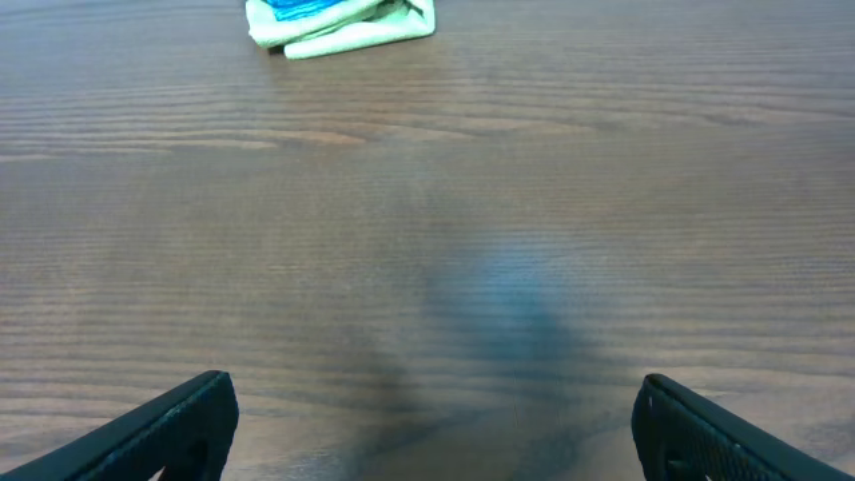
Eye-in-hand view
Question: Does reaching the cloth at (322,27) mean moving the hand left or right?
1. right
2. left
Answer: 2.

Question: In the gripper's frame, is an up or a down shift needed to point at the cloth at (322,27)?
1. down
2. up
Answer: 2.

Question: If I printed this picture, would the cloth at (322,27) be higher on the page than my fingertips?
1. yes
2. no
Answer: 1.

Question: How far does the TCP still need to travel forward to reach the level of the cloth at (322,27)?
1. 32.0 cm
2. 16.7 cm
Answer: 1.

